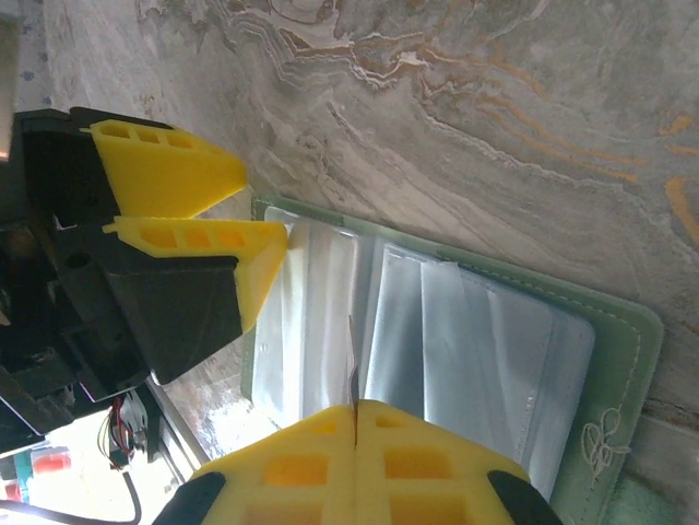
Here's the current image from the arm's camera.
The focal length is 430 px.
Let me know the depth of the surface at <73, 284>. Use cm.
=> About 11 centimeters
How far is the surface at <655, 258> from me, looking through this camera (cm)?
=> About 9 centimeters
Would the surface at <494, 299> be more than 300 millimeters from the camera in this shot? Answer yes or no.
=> No
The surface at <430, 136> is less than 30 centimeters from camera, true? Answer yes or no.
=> Yes
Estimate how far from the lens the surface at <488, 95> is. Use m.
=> About 0.11 meters
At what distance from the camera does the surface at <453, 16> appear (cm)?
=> About 12 centimeters
